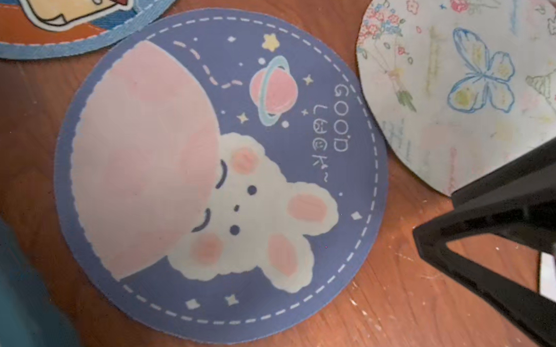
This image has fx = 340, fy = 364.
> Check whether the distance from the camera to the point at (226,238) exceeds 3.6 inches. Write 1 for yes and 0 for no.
1
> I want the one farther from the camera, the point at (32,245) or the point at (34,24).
The point at (34,24).
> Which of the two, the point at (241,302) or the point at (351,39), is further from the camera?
The point at (351,39).
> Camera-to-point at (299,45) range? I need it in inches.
8.7 inches.
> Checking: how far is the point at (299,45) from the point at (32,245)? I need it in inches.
7.0 inches.
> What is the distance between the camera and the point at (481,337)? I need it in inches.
7.1 inches.
